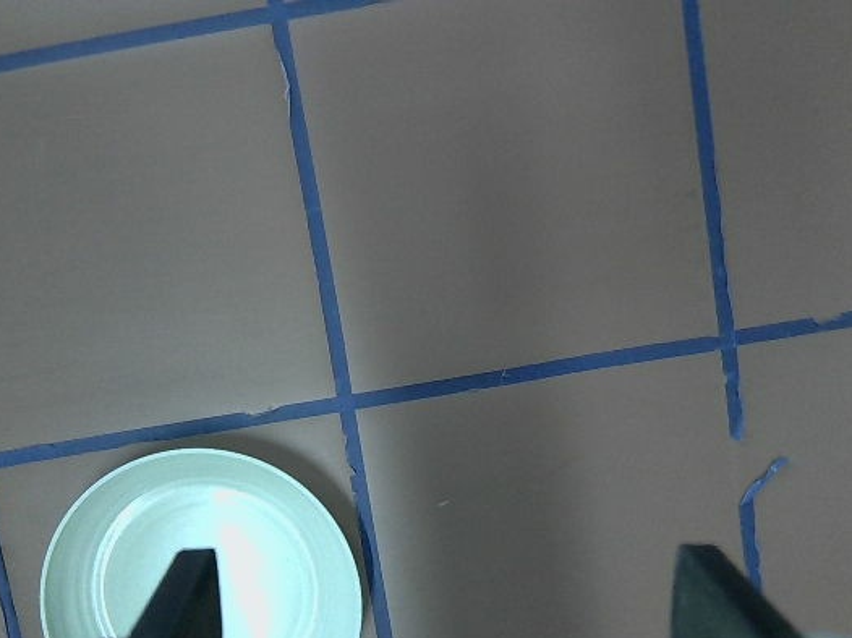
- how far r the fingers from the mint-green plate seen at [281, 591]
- About 345 millimeters.
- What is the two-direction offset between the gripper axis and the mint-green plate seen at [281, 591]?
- 88 millimeters left, 157 millimeters down.
